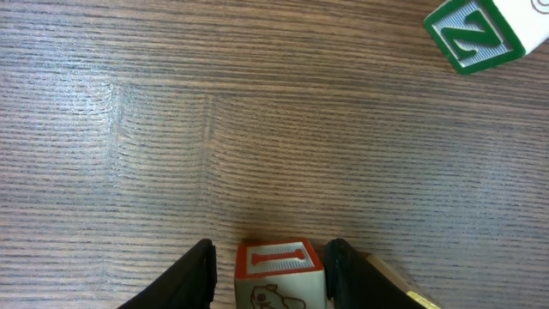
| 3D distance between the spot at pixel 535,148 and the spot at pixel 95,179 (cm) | 19 |
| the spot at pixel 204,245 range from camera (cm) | 9 |
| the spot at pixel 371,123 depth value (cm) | 12 |
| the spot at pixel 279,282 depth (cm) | 9 |
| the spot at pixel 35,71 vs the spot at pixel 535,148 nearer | spot at pixel 35,71 |
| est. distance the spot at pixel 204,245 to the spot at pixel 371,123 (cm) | 8 |
